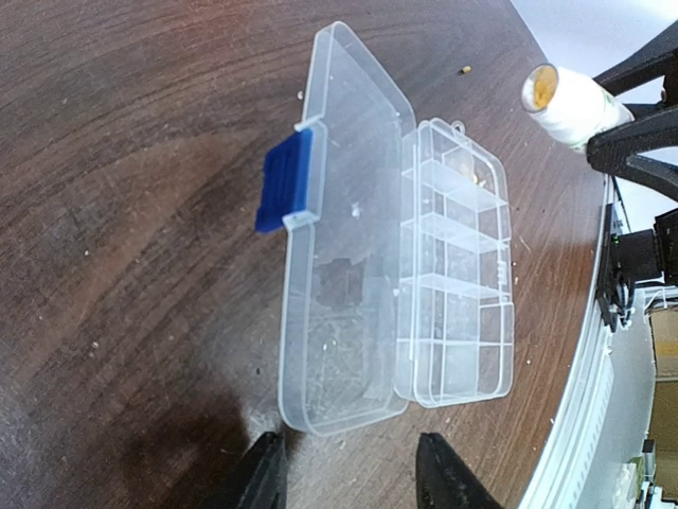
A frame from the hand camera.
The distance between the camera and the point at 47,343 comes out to 7.2 centimeters.
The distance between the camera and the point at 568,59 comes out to 40.3 centimeters.
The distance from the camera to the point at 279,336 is 11.4 centimeters.
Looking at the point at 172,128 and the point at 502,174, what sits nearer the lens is the point at 172,128.
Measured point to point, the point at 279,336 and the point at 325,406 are 2.8 centimeters apart.
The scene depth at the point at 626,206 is 50.9 centimeters.
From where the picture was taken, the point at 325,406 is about 10.0 centimeters away.
